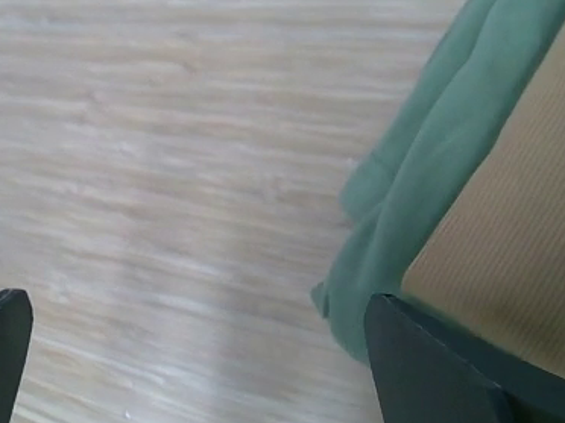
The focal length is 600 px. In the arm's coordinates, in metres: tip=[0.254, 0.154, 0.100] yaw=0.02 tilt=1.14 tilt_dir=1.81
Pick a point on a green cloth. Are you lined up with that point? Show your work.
Green cloth: at (406, 185)
Where the gripper would land, going straight down: (298, 330)
Gap right in the picture ≈ 0.048 m
Gap up in the picture ≈ 0.039 m
Picture right, in the arm's axes = (cos(yaw), sin(yaw)) = (cos(0.02), sin(0.02)) = (1.000, 0.020)
Picture up, in the arm's axes = (-sin(yaw), cos(yaw)) = (-0.020, 1.000)
Move = gap right · picture right + gap up · picture up = 0.048 · (1.000, 0.020) + 0.039 · (-0.020, 1.000) = (0.047, 0.040) m
Goal = tip + move = (0.254, 0.154) + (0.047, 0.040) = (0.301, 0.194) m
Length of the move = √(0.047² + 0.040²) = 0.062 m
Lined up (within 0.02 m)? 0.062 ≥ 0.02, so no
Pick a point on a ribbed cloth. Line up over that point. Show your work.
Ribbed cloth: at (558, 253)
Where the gripper would land, going straight down: (298, 330)
Gap right in the picture ≈ 0.083 m
Gap up in the picture ≈ 0.011 m
Picture right, in the arm's axes = (cos(yaw), sin(yaw)) = (cos(0.02), sin(0.02)) = (1.000, 0.020)
Picture up, in the arm's axes = (-sin(yaw), cos(yaw)) = (-0.020, 1.000)
Move = gap right · picture right + gap up · picture up = 0.083 · (1.000, 0.020) + 0.011 · (-0.020, 1.000) = (0.083, 0.013) m
Goal = tip + move = (0.254, 0.154) + (0.083, 0.013) = (0.337, 0.167) m
Length of the move = √(0.083² + 0.013²) = 0.084 m
Lined up already (within 0.02 m)? 0.084 ≥ 0.02, so no
